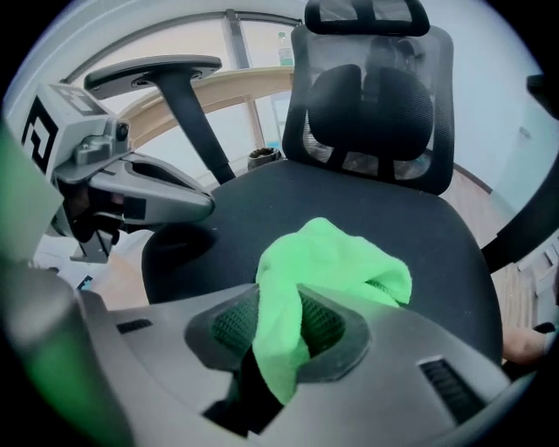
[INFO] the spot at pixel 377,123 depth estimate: 224 mm
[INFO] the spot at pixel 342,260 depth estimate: 109 mm
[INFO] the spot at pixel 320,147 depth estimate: 341 mm
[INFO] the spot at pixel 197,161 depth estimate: 1234 mm
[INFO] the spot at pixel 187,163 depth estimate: 1175 mm
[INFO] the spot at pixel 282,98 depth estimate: 929 mm
